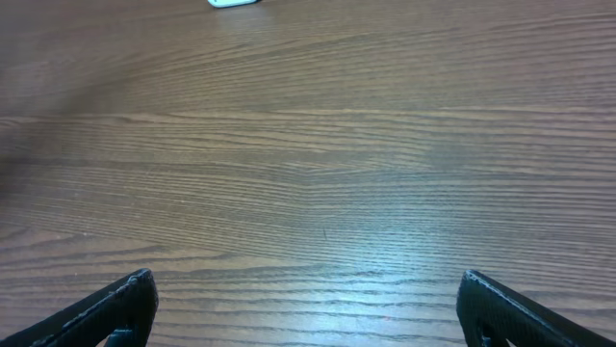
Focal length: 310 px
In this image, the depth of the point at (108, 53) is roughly 20 in.
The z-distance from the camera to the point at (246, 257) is 11 in.
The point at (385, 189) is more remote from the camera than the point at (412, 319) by 2 in.
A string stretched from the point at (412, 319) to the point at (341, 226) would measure 3 in.
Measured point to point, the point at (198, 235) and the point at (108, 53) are 15 in apart.
